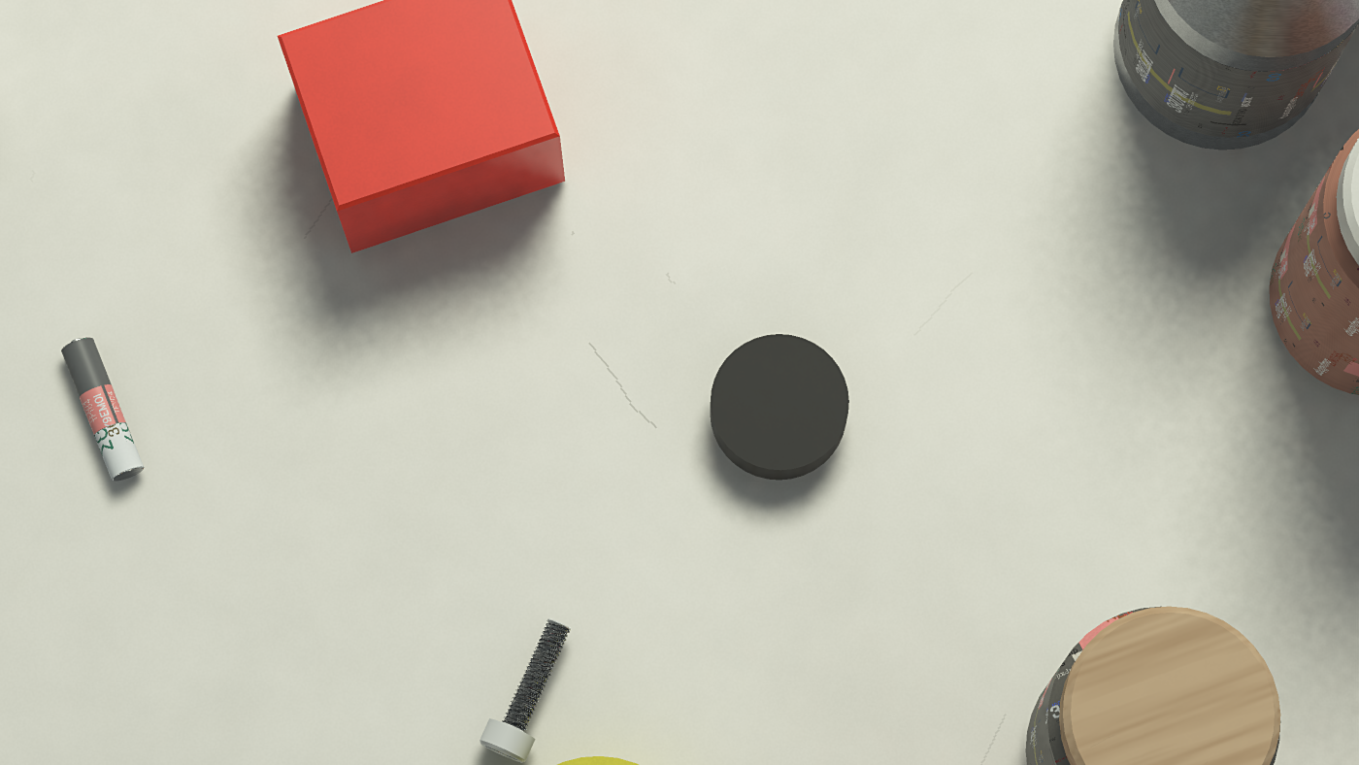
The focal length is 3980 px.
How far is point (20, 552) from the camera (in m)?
1.212
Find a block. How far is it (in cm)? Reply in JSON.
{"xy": [422, 113], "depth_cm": 118.2}
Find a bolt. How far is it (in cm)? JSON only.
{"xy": [526, 698], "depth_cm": 119.2}
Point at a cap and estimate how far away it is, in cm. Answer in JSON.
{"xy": [778, 407], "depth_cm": 120.3}
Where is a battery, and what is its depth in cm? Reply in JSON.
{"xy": [102, 409], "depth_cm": 121.0}
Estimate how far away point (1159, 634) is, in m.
1.106
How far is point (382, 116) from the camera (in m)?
1.181
